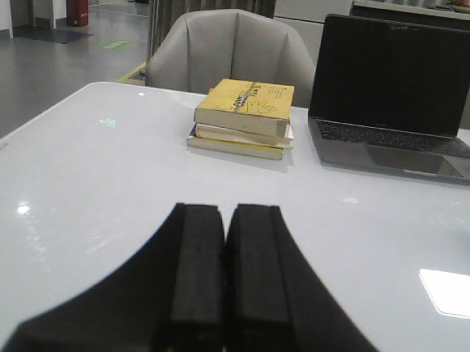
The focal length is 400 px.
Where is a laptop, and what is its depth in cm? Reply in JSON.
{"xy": [391, 84], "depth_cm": 78.9}
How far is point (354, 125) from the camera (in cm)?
79.4
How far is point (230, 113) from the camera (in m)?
0.61
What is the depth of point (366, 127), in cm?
79.2
